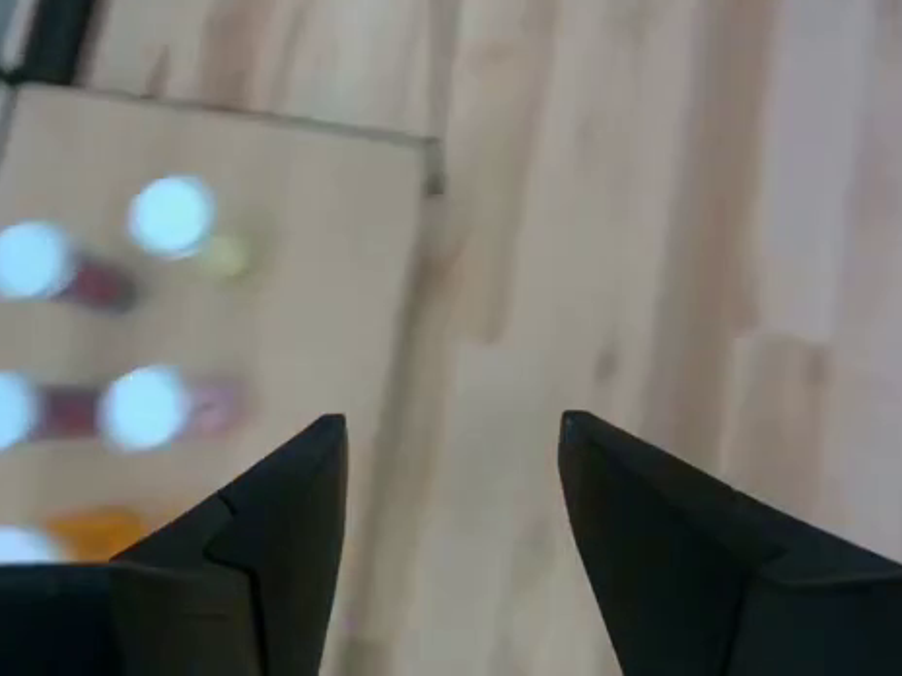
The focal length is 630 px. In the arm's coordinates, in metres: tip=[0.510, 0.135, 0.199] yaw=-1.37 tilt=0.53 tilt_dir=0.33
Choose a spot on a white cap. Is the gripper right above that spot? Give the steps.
White cap: at (32, 265)
Spot straight below the gripper: (449, 444)
Gap right in the picture ~ -0.142 m
Gap up in the picture ~ 0.060 m
Picture right, in the arm's axes = (cos(yaw), sin(yaw)) = (cos(-1.37), sin(-1.37)) = (0.199, -0.980)
Picture up, in the arm's axes = (-sin(yaw), cos(yaw)) = (0.980, 0.199)
Move = gap right * picture right + gap up * picture up = -0.142 * (0.199, -0.980) + 0.060 * (0.980, 0.199) = (0.031, 0.151) m
Target = tip + move = (0.510, 0.135) + (0.031, 0.151) = (0.541, 0.286) m
Distance to move = sqrt(0.031**2 + 0.151**2) = 0.154 m
Lined up (within 0.02 m)? 0.154 >= 0.02, so no
